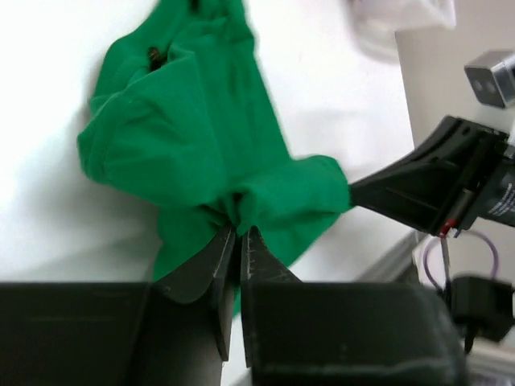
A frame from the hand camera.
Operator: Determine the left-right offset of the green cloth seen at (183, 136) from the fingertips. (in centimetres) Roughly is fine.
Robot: left 3
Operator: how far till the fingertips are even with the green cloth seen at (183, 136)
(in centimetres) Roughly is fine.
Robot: 5
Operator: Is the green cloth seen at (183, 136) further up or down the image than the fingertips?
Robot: up
